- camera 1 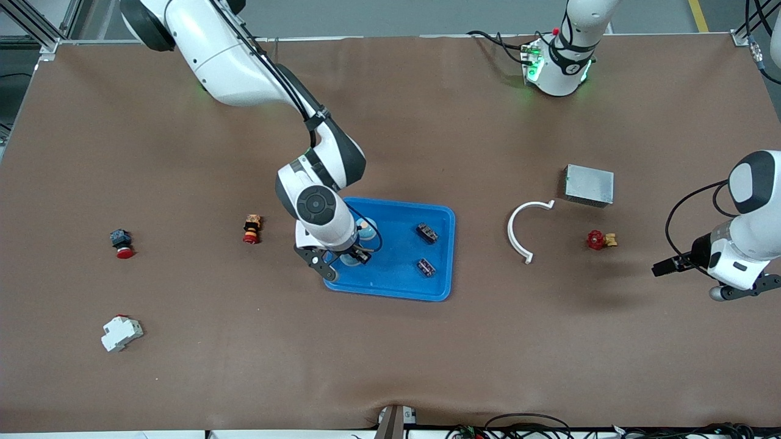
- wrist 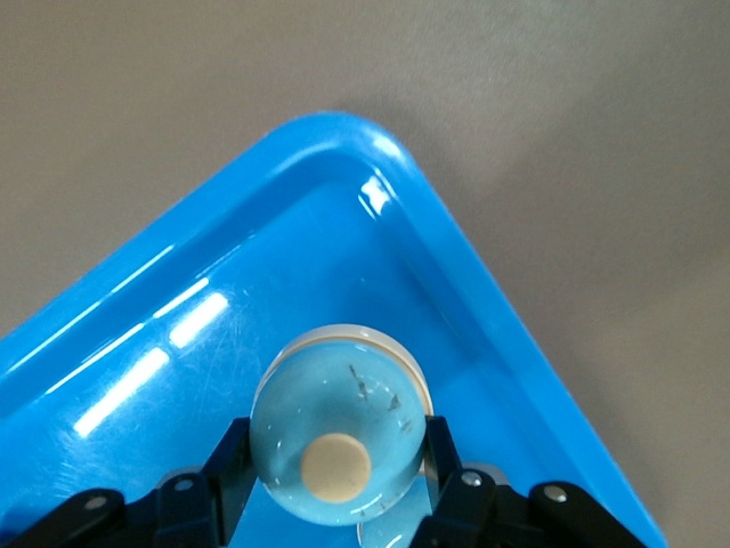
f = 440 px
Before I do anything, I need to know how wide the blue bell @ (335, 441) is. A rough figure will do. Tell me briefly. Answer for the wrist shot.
About 0.05 metres, judging by the image.
